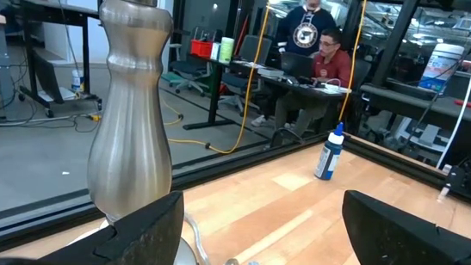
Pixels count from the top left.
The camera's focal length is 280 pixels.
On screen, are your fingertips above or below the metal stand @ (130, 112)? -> below
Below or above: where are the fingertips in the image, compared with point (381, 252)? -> above
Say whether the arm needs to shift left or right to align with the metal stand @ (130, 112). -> left
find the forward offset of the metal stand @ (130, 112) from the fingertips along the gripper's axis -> 6 centimetres
